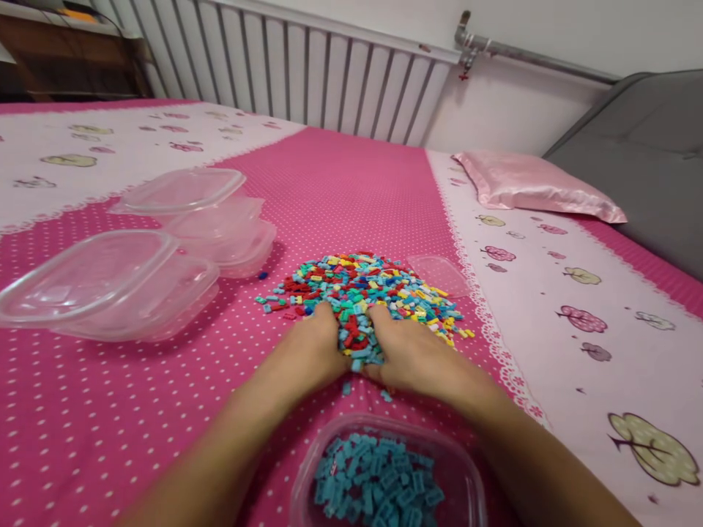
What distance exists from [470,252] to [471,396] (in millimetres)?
421

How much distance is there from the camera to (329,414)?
21.5cm

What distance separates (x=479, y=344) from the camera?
0.29 m

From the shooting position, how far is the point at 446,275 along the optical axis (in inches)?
15.82

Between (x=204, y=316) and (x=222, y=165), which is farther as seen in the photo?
(x=222, y=165)

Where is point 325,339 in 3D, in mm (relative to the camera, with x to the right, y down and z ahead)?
(-21, 88, 203)

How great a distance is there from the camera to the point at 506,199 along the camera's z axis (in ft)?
2.43

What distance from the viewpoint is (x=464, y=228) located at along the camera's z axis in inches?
22.98

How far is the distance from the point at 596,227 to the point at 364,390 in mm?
995

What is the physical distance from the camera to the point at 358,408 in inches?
8.71

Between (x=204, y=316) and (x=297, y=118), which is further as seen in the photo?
(x=297, y=118)

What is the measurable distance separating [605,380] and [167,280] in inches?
22.30

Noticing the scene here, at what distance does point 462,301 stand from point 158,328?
1.305ft

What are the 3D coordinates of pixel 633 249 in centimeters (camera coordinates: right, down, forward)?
(83.0, -5.5, 58.5)

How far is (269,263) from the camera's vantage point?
1.236 feet

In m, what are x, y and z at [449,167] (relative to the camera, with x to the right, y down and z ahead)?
(0.478, -0.617, 1.084)

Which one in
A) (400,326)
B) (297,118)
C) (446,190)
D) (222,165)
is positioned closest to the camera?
(400,326)

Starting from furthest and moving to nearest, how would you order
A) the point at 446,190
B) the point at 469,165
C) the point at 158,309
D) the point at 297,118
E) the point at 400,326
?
the point at 297,118, the point at 469,165, the point at 446,190, the point at 158,309, the point at 400,326

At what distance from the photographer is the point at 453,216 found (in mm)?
638

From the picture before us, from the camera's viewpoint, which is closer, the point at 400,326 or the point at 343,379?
the point at 400,326

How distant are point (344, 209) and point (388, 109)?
48.04 inches

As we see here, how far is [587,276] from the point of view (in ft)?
1.52

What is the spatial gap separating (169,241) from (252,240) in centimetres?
9.4
